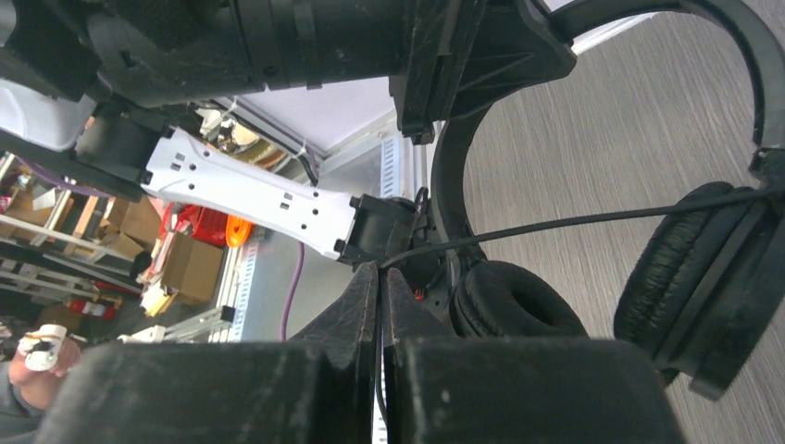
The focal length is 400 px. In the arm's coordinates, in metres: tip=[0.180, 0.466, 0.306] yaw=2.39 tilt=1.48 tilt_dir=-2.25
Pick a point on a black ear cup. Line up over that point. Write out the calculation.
Black ear cup: at (508, 304)
Going straight down, the gripper lands at: (593, 394)
Gap right in the picture: about 0.023 m (measured parallel to the ground, though from here the point appears left of the landing spot)
Gap up in the picture: about 0.003 m
Picture right, in the arm's axes = (cos(yaw), sin(yaw)) = (cos(2.39), sin(2.39)) = (-0.731, 0.683)
Picture up, in the arm's axes = (-sin(yaw), cos(yaw)) = (-0.683, -0.731)
Move = gap right * picture right + gap up * picture up = 0.023 * (-0.731, 0.683) + 0.003 * (-0.683, -0.731) = (-0.019, 0.014) m
Target = tip + move = (0.180, 0.466) + (-0.019, 0.014) = (0.161, 0.480) m
Length of the move = sqrt((-0.019)^2 + 0.014^2) = 0.024 m
Lined up before the move (within 0.02 m)? 0.024 >= 0.02, so no
